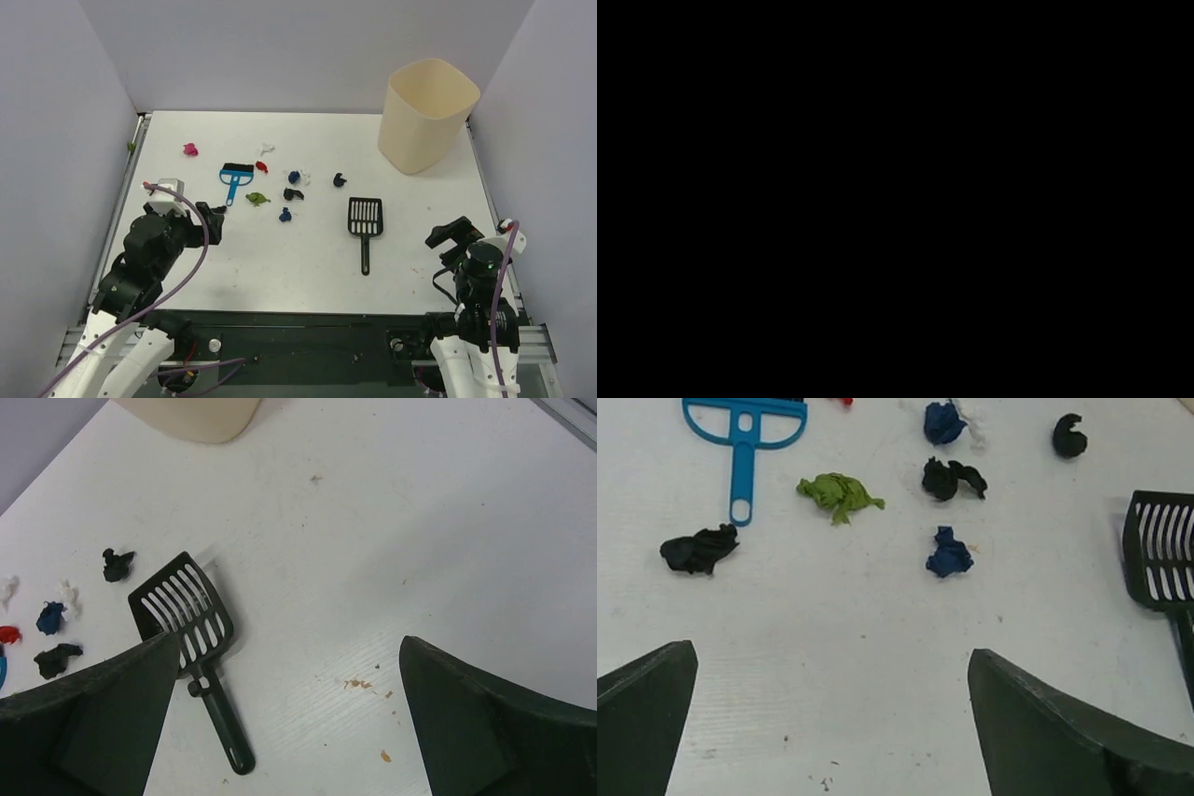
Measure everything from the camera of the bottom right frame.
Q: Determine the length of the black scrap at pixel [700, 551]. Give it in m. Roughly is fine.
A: That's around 0.06 m.
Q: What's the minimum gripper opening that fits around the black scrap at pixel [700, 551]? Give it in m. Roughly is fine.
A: Maybe 0.03 m.
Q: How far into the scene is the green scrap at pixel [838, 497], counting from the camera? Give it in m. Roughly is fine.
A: Its depth is about 0.41 m.
